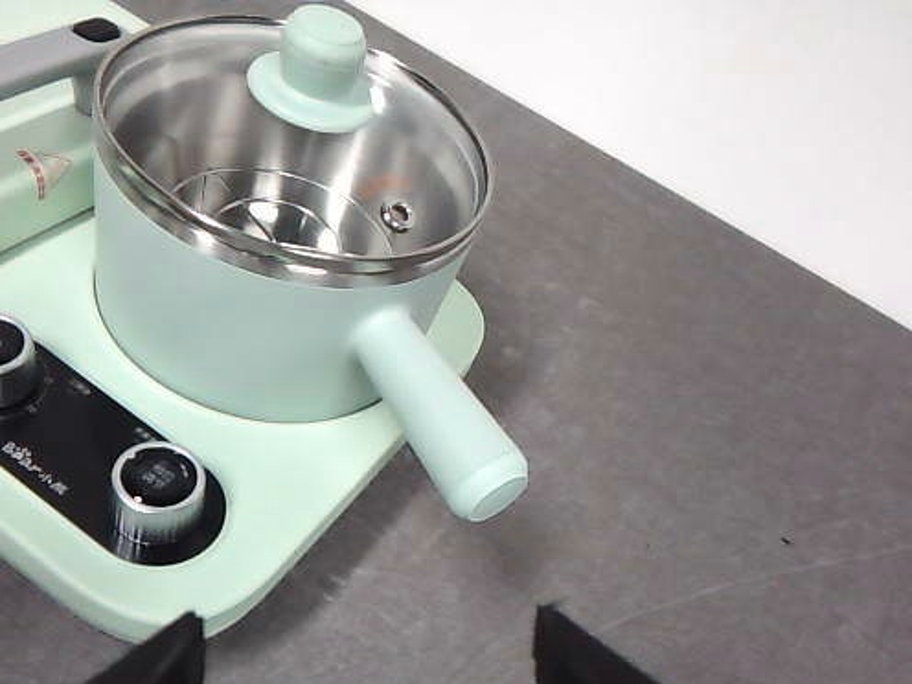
Hit the lid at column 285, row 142 sideways toward the farthest side edge of the frame. Which way is that, right or left?
Answer: right
Is the lid closer to the left or right edge of the photo?
Answer: left
